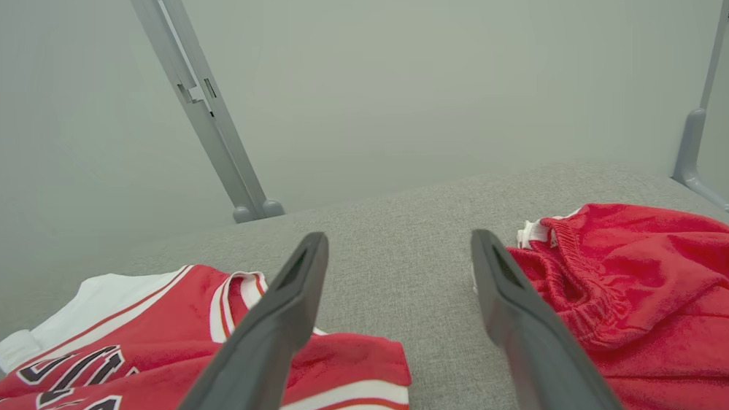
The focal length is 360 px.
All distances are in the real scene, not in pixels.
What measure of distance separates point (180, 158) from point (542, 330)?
31.48 inches

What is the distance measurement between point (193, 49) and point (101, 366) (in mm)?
574

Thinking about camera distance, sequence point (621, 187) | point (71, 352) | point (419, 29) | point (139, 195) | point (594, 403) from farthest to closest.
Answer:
point (139, 195) > point (419, 29) > point (621, 187) > point (71, 352) > point (594, 403)

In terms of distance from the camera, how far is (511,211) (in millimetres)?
346

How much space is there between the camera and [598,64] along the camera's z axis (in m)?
0.675

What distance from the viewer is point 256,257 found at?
1.220 ft

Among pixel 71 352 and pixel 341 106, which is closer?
pixel 71 352

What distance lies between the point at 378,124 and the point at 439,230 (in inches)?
16.59

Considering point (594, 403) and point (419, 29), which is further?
point (419, 29)

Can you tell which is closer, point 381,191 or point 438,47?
point 438,47

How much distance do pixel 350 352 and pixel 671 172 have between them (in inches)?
37.85

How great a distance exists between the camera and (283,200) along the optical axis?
80.1 centimetres

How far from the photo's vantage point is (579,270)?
0.648 ft

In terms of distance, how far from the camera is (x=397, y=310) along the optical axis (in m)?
0.264

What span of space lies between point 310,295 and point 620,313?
0.170m

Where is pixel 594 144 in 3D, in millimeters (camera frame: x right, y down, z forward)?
(503, -134, 754)

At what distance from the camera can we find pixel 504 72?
67.7 centimetres

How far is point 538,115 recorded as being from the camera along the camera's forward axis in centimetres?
72.1

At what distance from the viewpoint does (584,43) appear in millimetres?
656

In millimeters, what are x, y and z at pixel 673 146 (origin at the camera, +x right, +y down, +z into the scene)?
(704, -135, 764)

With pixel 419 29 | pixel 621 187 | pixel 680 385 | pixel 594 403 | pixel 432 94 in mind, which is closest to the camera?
pixel 594 403

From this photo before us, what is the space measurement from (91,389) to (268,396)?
212 mm

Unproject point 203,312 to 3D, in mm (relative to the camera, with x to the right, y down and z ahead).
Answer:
(-131, 88, 295)
